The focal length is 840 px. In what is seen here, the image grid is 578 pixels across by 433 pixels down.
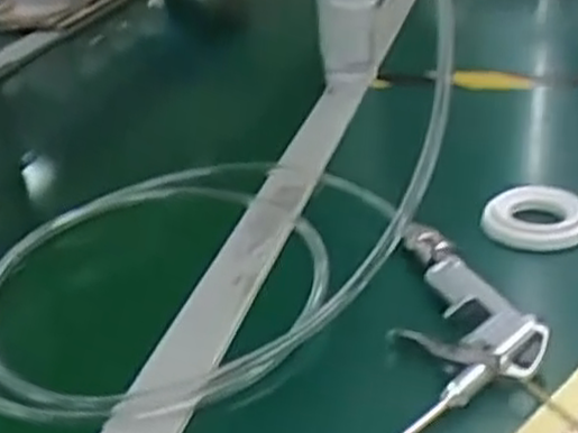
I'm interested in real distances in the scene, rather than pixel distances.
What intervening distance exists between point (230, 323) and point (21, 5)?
2.655 feet

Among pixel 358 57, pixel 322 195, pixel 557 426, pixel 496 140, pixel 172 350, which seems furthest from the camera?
pixel 358 57

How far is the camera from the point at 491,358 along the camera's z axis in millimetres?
428

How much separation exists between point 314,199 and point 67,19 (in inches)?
26.12

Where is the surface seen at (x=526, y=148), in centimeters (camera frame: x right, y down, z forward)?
(22.5, -6.4, 78.9)

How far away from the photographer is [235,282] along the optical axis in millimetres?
546

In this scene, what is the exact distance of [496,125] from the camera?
78.8cm

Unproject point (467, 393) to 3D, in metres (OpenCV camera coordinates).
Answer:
(0.089, 0.088, 0.415)

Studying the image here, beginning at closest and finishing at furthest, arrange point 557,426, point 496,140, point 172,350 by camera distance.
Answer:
point 557,426
point 172,350
point 496,140

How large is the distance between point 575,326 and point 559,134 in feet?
0.673

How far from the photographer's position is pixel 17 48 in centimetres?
110.4

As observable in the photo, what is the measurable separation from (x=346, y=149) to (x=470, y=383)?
0.481 m

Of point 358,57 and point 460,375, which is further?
point 358,57

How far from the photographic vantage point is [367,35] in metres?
0.878

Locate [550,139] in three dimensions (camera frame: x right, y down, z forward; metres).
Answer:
(0.246, -0.072, 0.785)

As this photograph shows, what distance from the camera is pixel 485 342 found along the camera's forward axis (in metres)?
0.440

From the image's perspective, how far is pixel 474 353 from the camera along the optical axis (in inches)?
17.12

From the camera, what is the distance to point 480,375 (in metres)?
0.424

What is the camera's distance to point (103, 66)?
4.498 feet

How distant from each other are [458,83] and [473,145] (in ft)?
0.305

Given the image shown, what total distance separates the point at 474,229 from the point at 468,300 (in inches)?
14.36

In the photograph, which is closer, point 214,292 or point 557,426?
point 557,426

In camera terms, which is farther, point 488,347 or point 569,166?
point 569,166
